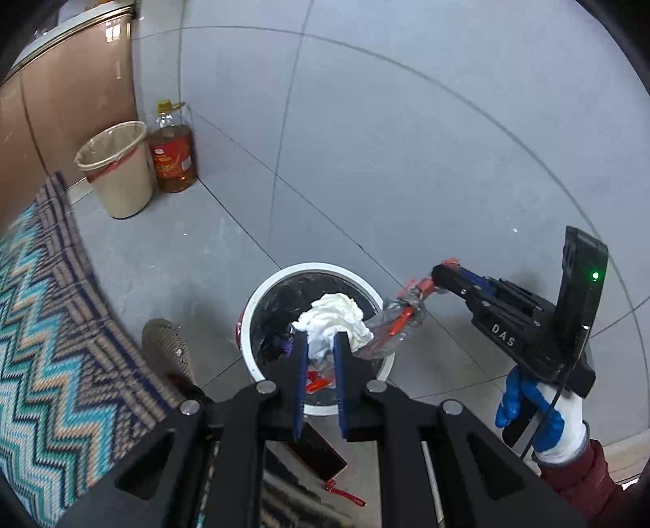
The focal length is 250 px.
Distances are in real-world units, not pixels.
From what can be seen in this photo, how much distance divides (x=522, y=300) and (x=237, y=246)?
728mm

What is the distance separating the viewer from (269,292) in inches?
15.50

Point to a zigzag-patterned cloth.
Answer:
(49, 337)

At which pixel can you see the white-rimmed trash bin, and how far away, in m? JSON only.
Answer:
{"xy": [260, 301], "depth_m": 0.381}

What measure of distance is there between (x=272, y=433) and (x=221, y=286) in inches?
25.49

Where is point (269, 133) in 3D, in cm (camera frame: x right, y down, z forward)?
(-10.2, -27.5, 42.8)

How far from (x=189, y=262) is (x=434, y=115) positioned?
2.317 feet

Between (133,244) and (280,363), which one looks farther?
(133,244)

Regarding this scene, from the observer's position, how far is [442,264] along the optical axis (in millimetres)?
208

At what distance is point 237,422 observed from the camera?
62mm

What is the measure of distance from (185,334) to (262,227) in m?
0.360

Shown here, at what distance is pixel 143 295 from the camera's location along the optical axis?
0.581 metres

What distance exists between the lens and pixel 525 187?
0.610 ft

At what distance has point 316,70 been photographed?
0.274 meters

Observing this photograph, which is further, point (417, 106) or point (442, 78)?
point (417, 106)

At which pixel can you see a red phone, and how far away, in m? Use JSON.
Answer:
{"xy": [321, 455], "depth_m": 0.477}

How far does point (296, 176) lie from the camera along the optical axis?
0.452 metres

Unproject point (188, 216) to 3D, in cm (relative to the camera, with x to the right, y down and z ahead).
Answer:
(-45.6, -19.4, 75.2)

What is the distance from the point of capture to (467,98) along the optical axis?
0.177m

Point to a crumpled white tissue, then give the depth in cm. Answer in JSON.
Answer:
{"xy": [335, 319], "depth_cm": 13.6}

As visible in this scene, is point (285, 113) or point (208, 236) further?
point (208, 236)

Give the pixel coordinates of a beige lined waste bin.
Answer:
[118, 170]
